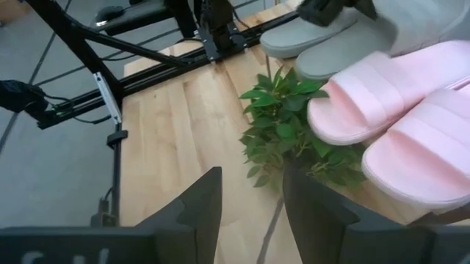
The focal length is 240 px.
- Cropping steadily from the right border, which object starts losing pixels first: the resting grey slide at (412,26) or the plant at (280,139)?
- the resting grey slide
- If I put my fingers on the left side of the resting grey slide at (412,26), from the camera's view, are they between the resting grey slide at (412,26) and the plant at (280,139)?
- yes
